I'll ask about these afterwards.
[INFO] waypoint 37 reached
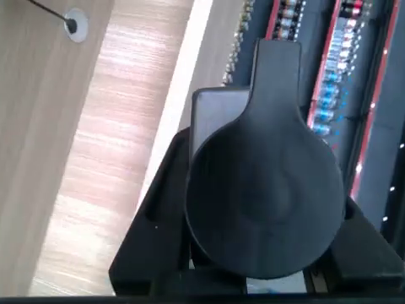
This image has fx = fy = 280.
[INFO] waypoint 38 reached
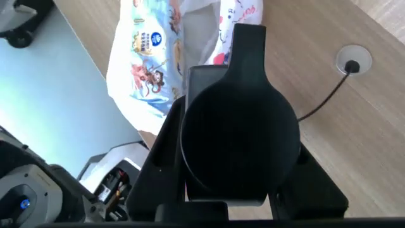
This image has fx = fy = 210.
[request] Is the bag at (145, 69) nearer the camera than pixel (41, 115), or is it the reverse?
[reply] The bag at (145, 69).
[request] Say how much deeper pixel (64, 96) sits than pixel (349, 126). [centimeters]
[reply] Approx. 95.0 cm.
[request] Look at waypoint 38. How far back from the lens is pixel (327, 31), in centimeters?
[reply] Approx. 39.3 cm.
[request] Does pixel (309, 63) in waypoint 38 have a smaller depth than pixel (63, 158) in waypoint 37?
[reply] Yes.
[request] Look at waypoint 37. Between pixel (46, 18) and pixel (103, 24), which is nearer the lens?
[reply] Pixel (46, 18).
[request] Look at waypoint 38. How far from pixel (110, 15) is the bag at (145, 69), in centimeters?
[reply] Approx. 26.9 cm.
